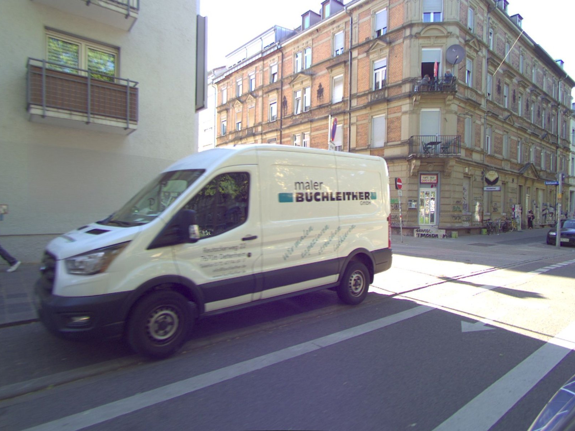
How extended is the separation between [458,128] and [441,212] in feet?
16.4

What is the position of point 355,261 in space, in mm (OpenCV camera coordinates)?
(1118, 730, 5904)

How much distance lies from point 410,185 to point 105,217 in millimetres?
19439

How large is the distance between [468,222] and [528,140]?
42.1ft

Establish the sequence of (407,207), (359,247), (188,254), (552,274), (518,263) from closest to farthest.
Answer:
(188,254)
(359,247)
(552,274)
(518,263)
(407,207)

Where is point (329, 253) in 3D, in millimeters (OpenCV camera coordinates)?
(639, 550, 5458)

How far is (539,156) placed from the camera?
32234mm

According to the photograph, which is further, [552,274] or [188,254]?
[552,274]

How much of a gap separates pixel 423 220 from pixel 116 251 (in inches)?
825

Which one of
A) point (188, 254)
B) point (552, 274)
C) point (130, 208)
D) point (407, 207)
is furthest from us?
point (407, 207)

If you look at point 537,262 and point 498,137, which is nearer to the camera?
point 537,262

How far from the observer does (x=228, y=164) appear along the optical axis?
429cm

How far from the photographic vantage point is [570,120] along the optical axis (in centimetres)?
3806

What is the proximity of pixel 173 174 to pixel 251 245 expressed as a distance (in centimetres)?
135

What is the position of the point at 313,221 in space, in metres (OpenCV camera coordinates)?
(0.37, 0.09, 5.21)

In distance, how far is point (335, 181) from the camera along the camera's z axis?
556 cm

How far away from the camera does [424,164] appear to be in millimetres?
21470

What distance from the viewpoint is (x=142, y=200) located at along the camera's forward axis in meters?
4.69

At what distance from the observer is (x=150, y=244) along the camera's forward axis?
12.1 feet

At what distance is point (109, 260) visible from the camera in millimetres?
3500

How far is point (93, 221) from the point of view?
4577 mm

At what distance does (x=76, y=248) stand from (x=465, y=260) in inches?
436

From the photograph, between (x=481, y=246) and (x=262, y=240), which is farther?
(x=481, y=246)
